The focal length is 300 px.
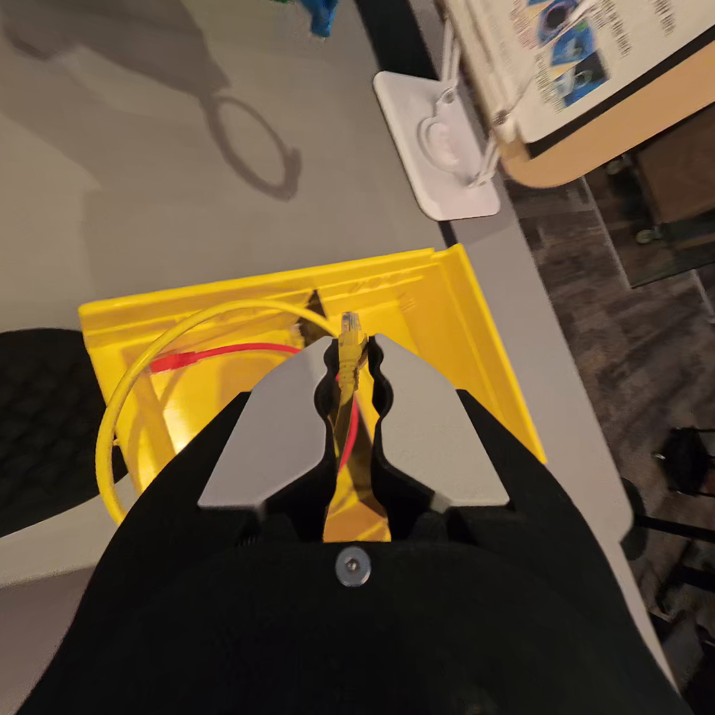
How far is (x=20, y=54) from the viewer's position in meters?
0.248

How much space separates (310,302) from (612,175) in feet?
10.877

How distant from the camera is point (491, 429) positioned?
3.20 inches

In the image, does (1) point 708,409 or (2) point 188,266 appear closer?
(2) point 188,266

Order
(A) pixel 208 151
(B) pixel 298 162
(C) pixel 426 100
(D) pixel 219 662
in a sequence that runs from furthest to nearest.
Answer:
(C) pixel 426 100 > (B) pixel 298 162 > (A) pixel 208 151 > (D) pixel 219 662

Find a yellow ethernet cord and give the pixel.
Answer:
[350,348]

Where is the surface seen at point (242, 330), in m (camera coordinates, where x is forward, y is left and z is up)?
(0.261, 0.099, 0.023)

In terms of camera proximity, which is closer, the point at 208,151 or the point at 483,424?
the point at 483,424

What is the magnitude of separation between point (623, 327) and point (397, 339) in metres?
2.407

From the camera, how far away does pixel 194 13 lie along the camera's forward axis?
1.056ft

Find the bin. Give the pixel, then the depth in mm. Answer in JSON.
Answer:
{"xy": [483, 329], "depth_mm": 279}

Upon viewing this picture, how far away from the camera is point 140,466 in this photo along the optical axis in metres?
0.190

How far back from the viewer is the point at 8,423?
191 millimetres

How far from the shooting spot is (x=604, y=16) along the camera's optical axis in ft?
0.773

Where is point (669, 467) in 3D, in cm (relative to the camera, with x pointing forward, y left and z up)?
(179.1, -186.2, -65.9)

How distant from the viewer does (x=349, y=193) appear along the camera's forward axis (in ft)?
1.194

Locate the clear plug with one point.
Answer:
(349, 321)

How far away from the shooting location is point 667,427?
1982mm

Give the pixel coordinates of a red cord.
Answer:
(218, 350)

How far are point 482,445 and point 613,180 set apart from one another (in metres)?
3.404

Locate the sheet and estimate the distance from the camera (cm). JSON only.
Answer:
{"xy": [580, 58], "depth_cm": 24.8}
